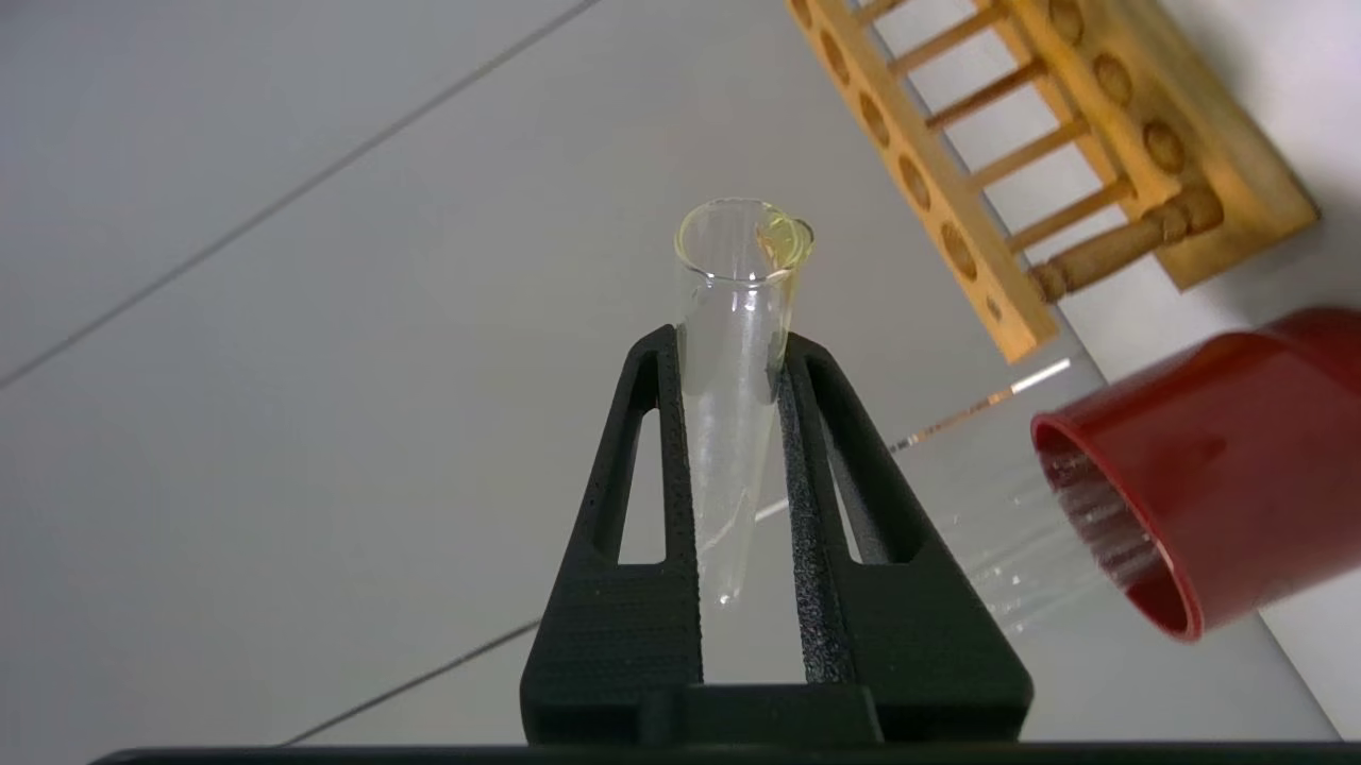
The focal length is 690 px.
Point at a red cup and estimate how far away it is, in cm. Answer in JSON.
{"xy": [1216, 437], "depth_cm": 19.5}
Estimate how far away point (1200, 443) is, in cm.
19.5
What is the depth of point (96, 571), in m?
0.574
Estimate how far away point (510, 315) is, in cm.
51.2
